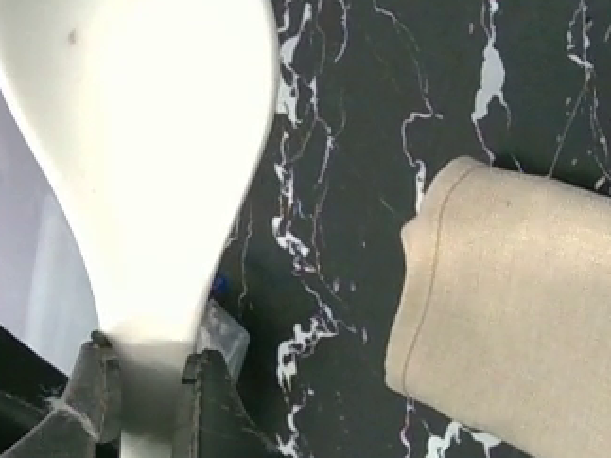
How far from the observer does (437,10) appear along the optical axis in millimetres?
335

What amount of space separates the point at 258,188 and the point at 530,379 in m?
0.197

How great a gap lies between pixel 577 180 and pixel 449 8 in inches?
3.36

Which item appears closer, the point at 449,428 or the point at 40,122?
the point at 40,122

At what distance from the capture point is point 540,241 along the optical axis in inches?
11.25

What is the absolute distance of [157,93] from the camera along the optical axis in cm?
12.7

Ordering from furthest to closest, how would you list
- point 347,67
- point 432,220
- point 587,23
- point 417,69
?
point 347,67 → point 417,69 → point 432,220 → point 587,23

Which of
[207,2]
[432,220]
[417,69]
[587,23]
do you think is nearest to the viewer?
[207,2]

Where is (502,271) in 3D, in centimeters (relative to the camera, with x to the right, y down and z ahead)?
(6.8, 1.5, 29.7)

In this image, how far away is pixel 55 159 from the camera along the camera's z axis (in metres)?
0.128

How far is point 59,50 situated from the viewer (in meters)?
0.124

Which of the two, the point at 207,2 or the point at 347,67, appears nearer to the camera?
the point at 207,2

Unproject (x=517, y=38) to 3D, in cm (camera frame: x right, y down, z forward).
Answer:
(7.5, -6.8, 31.0)

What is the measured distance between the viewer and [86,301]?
51.5 cm

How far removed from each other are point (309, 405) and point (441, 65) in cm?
19.2

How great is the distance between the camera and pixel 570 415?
28.4 cm

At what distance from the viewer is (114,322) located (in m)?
0.133

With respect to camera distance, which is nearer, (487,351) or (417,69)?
(487,351)

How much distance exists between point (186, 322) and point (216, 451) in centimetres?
4.4

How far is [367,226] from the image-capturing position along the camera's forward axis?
0.382 m

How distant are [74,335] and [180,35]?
0.439m

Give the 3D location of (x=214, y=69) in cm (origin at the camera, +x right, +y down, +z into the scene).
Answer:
(-1.4, -2.4, 12.5)

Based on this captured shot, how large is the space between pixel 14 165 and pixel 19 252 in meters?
0.066
